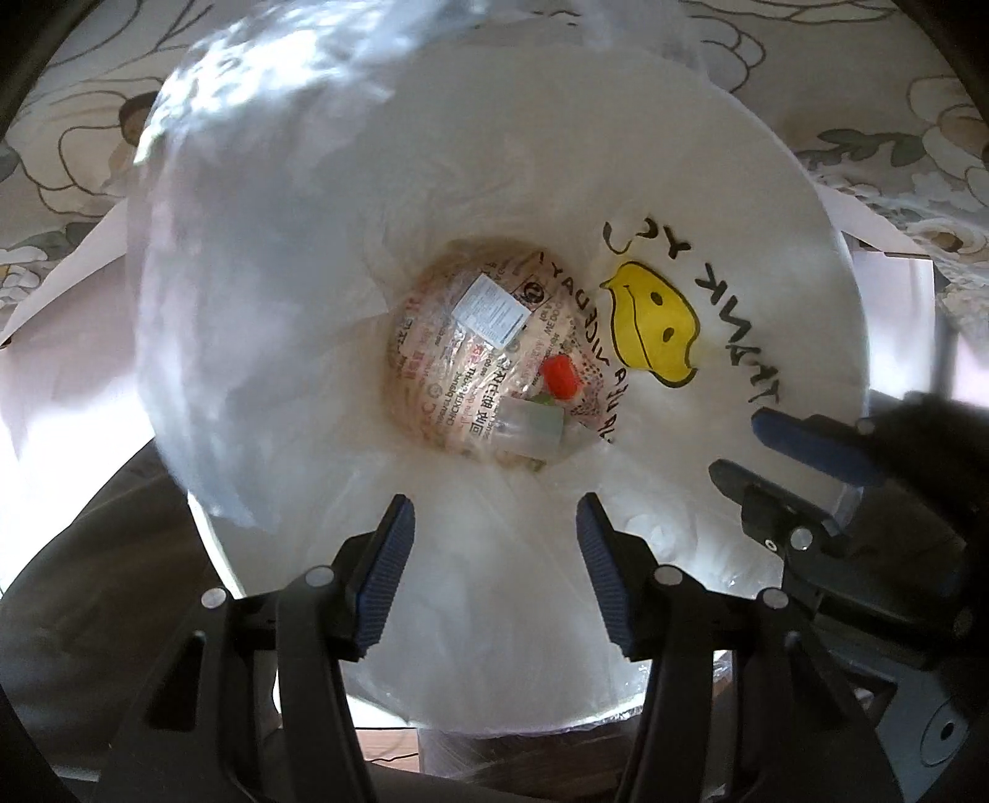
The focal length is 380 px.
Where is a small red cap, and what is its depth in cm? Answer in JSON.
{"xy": [560, 377], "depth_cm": 36.0}
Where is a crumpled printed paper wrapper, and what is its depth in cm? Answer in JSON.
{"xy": [458, 346], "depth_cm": 35.0}
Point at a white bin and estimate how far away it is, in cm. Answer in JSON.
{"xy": [804, 260], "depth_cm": 10.4}
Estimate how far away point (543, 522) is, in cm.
26.7
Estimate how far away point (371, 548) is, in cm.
8.7
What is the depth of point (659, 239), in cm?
17.4
